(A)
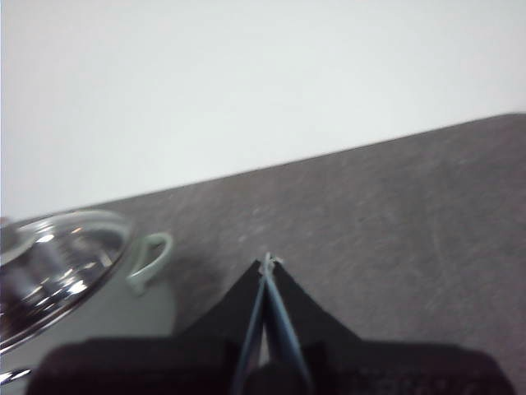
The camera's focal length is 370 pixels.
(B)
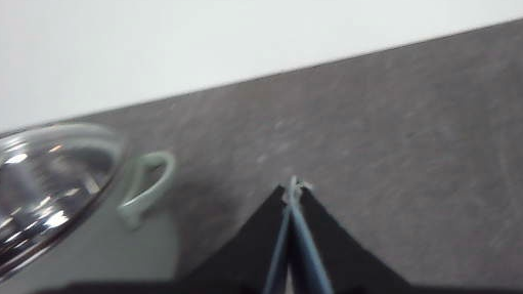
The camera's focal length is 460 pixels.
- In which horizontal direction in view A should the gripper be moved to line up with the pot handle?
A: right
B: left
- B: left
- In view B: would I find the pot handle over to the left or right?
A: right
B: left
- B: left
